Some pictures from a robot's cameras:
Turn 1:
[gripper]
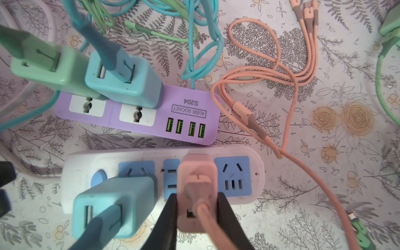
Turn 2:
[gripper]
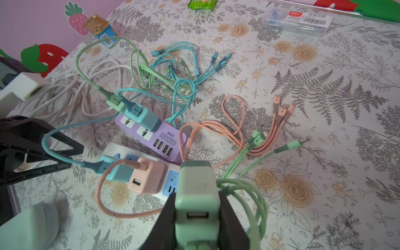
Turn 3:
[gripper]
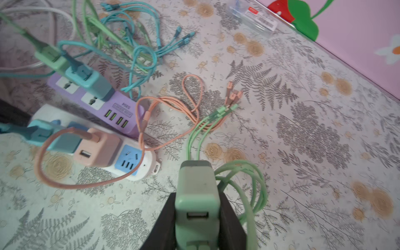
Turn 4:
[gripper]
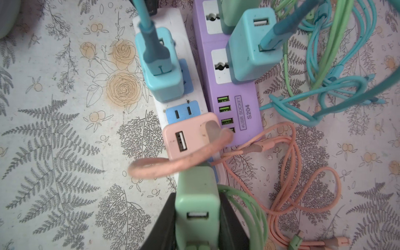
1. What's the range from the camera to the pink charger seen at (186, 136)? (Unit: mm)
113
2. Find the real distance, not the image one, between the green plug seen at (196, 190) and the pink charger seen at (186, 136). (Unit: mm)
43
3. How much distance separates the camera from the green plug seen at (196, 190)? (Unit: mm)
80
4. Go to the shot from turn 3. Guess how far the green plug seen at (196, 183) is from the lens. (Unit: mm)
85
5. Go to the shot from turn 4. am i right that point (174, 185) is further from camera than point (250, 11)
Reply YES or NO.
YES
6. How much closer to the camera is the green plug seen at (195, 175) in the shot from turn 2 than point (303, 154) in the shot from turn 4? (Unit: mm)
92
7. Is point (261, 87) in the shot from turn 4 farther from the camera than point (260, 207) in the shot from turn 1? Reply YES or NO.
YES
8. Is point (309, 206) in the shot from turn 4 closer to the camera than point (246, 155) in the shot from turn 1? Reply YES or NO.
NO
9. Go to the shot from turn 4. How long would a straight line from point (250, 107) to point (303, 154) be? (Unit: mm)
107
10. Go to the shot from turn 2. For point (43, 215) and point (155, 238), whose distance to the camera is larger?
point (43, 215)
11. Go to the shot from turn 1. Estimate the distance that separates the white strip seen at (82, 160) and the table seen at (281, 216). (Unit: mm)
214
